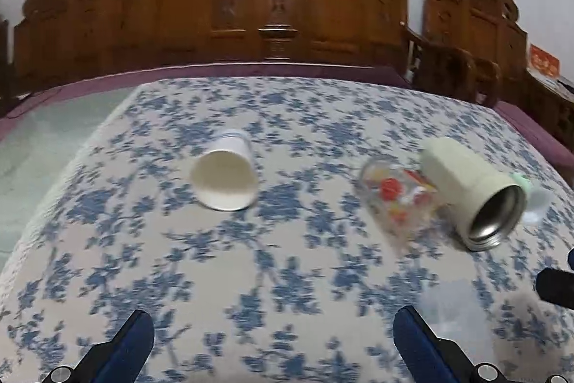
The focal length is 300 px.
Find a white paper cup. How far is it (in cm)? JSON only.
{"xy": [224, 180], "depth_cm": 29.9}
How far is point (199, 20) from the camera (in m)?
1.056
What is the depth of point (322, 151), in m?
0.400
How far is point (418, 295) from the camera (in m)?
0.246
